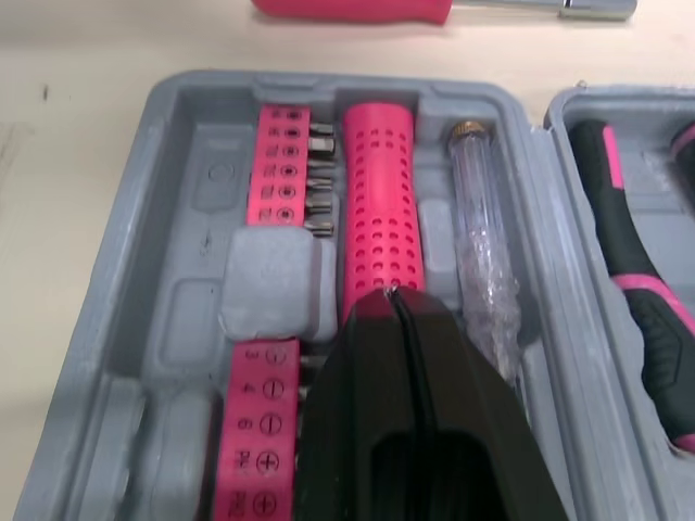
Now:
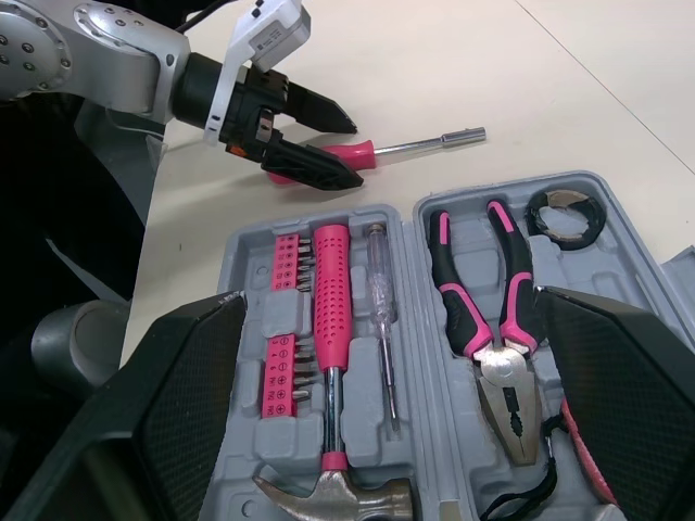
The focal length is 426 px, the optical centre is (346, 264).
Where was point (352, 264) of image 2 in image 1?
[420, 194]
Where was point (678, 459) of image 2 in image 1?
on the gripper
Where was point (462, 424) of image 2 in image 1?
out of view
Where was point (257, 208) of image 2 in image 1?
[217, 52]
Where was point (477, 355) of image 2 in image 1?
out of view
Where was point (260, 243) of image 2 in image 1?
[220, 114]
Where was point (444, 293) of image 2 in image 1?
[630, 294]
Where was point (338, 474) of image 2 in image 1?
out of view
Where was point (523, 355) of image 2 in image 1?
out of view
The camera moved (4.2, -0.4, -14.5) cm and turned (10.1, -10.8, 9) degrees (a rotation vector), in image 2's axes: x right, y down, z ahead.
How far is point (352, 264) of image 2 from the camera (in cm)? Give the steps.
In image 1: (420, 194)
Lens distortion: small
With the camera's turn undone = (420, 194) rotated by (-10.1, 10.8, -9) degrees = (498, 251)
Shift in x = 498 - 352 = 146 px
Pixels from centre = 498 - 346 = 152 px
Depth = (focal length * move right - pixels from centre * move ahead) / shift = (426 * 4.2 - 152 * (-14.5)) / 146 = (1789.2 - (-2204)) / 146 = 3993.2 / 146 = 27.4 cm
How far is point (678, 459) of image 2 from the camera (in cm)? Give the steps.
In image 1: it moves with the camera, so can't triangulate
Depth ≈ 5.9 cm
